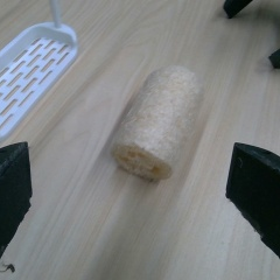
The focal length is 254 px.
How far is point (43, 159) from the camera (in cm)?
20.6
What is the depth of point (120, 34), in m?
0.295
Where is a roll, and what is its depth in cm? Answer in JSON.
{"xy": [160, 123], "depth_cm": 16.7}
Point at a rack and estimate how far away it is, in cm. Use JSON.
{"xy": [7, 85], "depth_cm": 25.1}
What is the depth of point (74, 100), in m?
0.241
